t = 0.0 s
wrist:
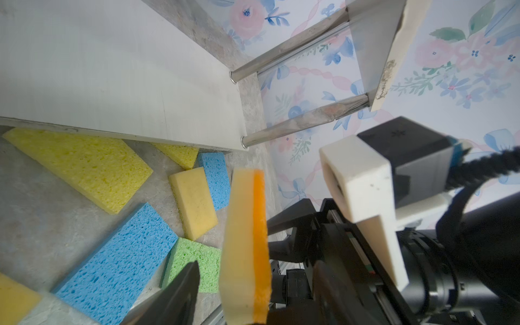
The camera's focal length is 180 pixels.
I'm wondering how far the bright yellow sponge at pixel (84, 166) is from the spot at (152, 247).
129 millimetres

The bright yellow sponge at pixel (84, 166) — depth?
210 millimetres

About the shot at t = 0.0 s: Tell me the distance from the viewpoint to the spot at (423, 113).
577 millimetres

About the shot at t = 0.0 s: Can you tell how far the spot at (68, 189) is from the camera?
206 millimetres

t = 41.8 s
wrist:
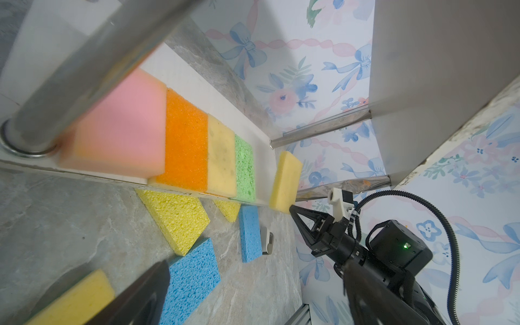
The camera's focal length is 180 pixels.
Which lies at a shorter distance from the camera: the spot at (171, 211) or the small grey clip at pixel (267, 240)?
The spot at (171, 211)

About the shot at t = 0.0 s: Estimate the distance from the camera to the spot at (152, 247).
259 millimetres

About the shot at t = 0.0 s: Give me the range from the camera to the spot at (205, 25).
517 millimetres

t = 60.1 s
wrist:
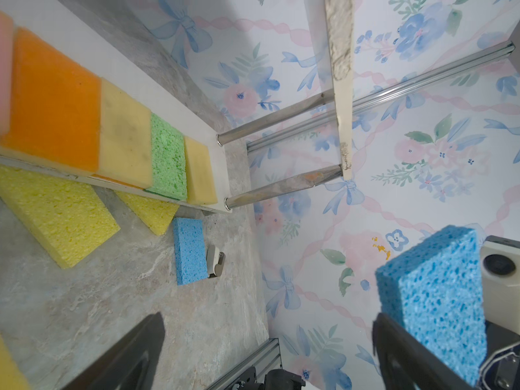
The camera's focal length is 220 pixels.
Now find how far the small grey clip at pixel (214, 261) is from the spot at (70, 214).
286 millimetres

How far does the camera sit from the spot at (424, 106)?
755 millimetres

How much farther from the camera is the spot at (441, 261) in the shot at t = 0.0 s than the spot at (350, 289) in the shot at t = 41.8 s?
45 millimetres

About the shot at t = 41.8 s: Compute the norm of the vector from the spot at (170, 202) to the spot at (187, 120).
117 millimetres

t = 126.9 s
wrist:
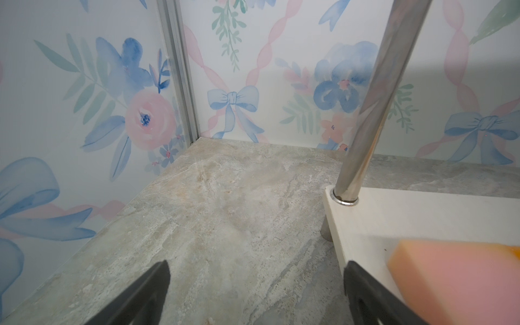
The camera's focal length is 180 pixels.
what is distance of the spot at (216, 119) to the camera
517 millimetres

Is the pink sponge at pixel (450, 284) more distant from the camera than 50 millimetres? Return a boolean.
True

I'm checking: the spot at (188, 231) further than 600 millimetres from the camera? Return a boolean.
False

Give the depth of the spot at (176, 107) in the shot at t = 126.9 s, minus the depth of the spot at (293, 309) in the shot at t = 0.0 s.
363 millimetres

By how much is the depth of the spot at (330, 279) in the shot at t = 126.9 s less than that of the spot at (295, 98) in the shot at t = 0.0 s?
584 millimetres

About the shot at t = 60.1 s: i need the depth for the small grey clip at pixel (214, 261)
498 millimetres

